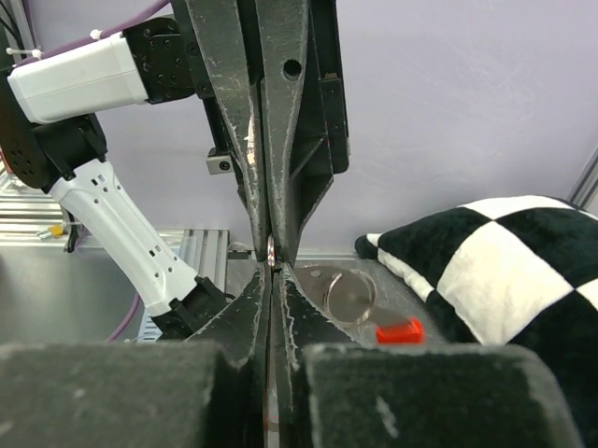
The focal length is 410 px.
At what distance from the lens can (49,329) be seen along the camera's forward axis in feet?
1.951

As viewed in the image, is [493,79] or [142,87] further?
[493,79]

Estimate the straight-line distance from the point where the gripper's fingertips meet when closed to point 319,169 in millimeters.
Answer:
76

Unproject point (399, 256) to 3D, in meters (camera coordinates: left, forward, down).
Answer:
(-0.179, 0.737, 0.058)

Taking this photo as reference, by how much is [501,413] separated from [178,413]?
24 mm

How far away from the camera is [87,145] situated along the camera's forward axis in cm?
44.0

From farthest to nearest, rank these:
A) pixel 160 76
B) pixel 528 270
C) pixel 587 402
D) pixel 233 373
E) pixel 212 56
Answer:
1. pixel 528 270
2. pixel 587 402
3. pixel 160 76
4. pixel 212 56
5. pixel 233 373

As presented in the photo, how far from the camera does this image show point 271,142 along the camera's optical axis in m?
0.160

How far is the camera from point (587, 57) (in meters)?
0.694

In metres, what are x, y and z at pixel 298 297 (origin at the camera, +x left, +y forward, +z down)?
(0.000, 0.107, 0.019)

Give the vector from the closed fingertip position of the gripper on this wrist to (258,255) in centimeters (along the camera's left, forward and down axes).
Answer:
(0.6, 0.1, -0.6)

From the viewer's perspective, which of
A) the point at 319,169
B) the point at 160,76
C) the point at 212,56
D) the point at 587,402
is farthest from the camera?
the point at 587,402

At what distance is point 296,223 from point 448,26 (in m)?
0.606

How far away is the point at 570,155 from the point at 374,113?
0.411 m

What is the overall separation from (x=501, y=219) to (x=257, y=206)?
57.6cm

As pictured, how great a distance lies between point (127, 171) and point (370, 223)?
1.626 feet

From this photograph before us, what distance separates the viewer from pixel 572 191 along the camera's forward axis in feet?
2.834

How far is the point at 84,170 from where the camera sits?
43.3 centimetres

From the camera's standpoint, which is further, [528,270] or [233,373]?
[528,270]

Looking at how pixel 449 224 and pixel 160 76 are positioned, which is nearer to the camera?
pixel 160 76

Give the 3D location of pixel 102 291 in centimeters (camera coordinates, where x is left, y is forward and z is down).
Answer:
(33.5, 66.6, 11.5)

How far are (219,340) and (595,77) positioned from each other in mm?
870

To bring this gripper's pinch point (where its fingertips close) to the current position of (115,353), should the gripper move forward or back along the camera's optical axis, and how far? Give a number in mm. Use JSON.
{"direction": "back", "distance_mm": 117}

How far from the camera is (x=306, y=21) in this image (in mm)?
163

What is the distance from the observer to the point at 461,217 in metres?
0.671

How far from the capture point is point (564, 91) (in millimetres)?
727

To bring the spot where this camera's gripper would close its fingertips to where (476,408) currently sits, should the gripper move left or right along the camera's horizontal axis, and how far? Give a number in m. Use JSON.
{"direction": "right", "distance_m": 0.023}
